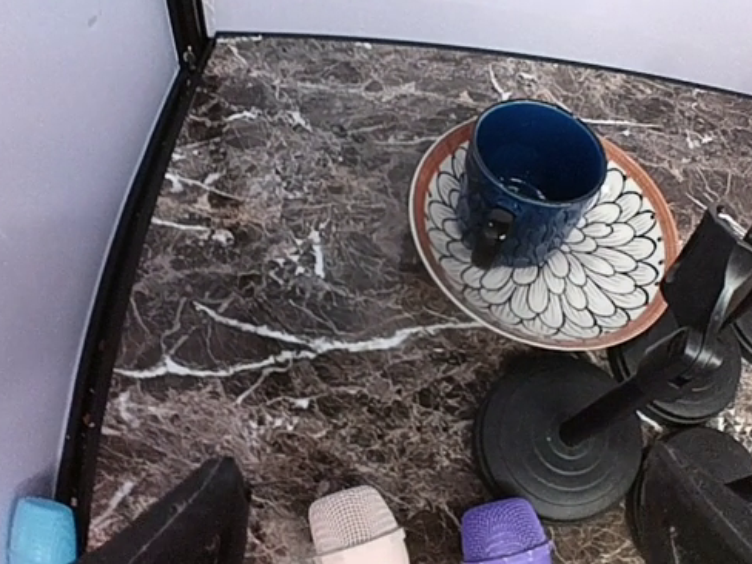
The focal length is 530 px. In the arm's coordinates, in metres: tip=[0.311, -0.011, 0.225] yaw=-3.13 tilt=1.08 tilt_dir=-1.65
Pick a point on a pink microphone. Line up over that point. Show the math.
Pink microphone: pixel (358, 537)
Going straight down, the gripper lands at: (382, 530)
Offset right in the image ≈ -0.012 m
Offset up in the image ≈ -0.004 m
Image right, in the arm's axes = (cos(yaw), sin(yaw)) = (cos(-3.13), sin(-3.13)) = (-1.000, -0.012)
Image up, in the arm's axes = (-sin(yaw), cos(yaw)) = (0.012, -1.000)
Move = offset right × image right + offset up × image up = -0.012 × (-1.000, -0.012) + (-0.004) × (0.012, -1.000) = (0.012, 0.004) m
New position = tip + move = (0.311, -0.011) + (0.012, 0.004) = (0.323, -0.007) m
Distance to move = √(0.012² + 0.004²) = 0.013 m
Lined up before moving (within 0.02 m)? 0.013 < 0.02, so yes
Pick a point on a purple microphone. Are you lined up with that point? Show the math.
Purple microphone: pixel (504, 541)
Going straight down, the gripper lands at: (382, 530)
Offset right in the image ≈ 0.062 m
Offset up in the image ≈ -0.006 m
Image right, in the arm's axes = (cos(yaw), sin(yaw)) = (cos(-3.13), sin(-3.13)) = (-1.000, -0.012)
Image up, in the arm's axes = (-sin(yaw), cos(yaw)) = (0.012, -1.000)
Move = offset right × image right + offset up × image up = 0.062 × (-1.000, -0.012) + (-0.006) × (0.012, -1.000) = (-0.062, 0.005) m
New position = tip + move = (0.311, -0.011) + (-0.062, 0.005) = (0.249, -0.006) m
Distance to move = √((-0.062)² + 0.005²) = 0.062 m
Lined up (within 0.02 m)? 0.062 ≥ 0.02, so no
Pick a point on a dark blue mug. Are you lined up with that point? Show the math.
Dark blue mug: pixel (535, 161)
Going straight down, the gripper lands at: (382, 530)
Offset right in the image ≈ 0.099 m
Offset up in the image ≈ 0.243 m
Image right, in the arm's axes = (cos(yaw), sin(yaw)) = (cos(-3.13), sin(-3.13)) = (-1.000, -0.012)
Image up, in the arm's axes = (-sin(yaw), cos(yaw)) = (0.012, -1.000)
Move = offset right × image right + offset up × image up = 0.099 × (-1.000, -0.012) + 0.243 × (0.012, -1.000) = (-0.096, -0.244) m
New position = tip + move = (0.311, -0.011) + (-0.096, -0.244) = (0.215, -0.255) m
Distance to move = √((-0.096)² + (-0.244)²) = 0.262 m
Lined up (within 0.02 m)? 0.262 ≥ 0.02, so no
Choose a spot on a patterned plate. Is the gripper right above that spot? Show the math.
Patterned plate: pixel (594, 298)
Going straight down, the gripper lands at: (382, 530)
Offset right in the image ≈ 0.147 m
Offset up in the image ≈ 0.158 m
Image right, in the arm's axes = (cos(yaw), sin(yaw)) = (cos(-3.13), sin(-3.13)) = (-1.000, -0.012)
Image up, in the arm's axes = (-sin(yaw), cos(yaw)) = (0.012, -1.000)
Move = offset right × image right + offset up × image up = 0.147 × (-1.000, -0.012) + 0.158 × (0.012, -1.000) = (-0.145, -0.160) m
New position = tip + move = (0.311, -0.011) + (-0.145, -0.160) = (0.166, -0.171) m
Distance to move = √((-0.145)² + (-0.160)²) = 0.216 m
Lined up (within 0.02 m)? 0.216 ≥ 0.02, so no
